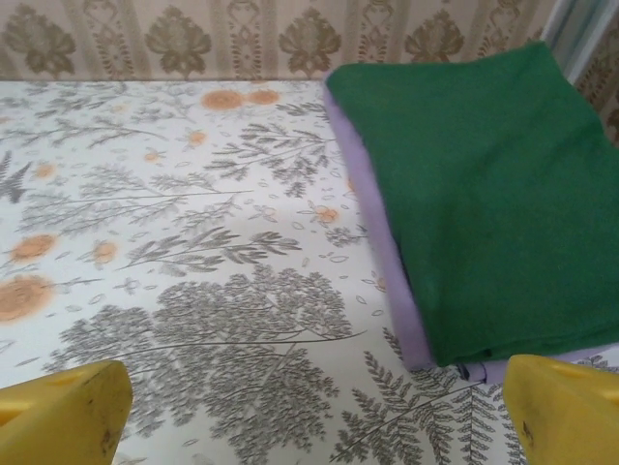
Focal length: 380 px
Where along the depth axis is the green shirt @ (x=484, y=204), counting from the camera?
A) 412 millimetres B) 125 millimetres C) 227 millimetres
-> C
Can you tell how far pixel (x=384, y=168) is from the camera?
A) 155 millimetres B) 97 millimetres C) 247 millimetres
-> C
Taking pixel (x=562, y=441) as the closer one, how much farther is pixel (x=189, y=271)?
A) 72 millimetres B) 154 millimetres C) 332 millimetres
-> B
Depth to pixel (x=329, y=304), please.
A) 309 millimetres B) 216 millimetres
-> B
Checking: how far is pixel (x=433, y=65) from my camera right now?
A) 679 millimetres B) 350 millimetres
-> B
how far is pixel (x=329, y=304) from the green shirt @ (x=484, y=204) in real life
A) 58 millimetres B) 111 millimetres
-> B
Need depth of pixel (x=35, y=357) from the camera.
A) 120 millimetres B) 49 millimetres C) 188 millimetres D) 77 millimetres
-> C
